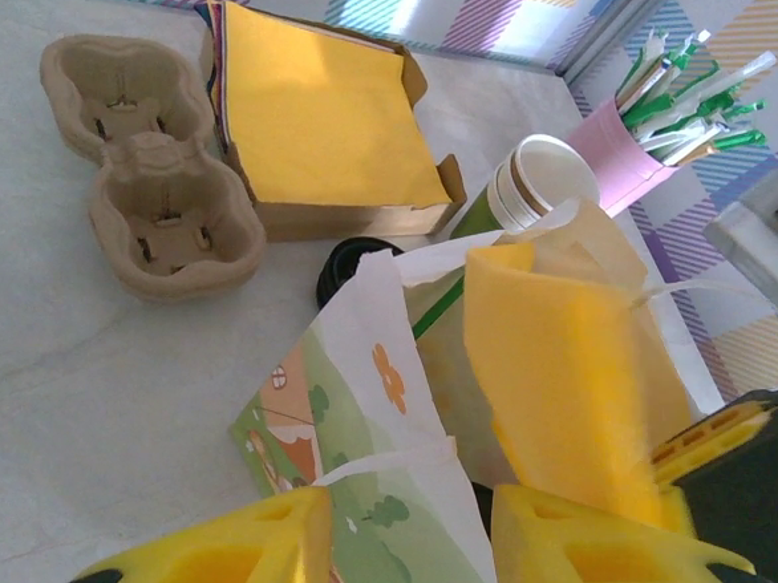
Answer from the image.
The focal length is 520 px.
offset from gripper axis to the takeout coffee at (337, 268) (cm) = left: 5.6, down: 7.9
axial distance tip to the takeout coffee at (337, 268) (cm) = 33.0
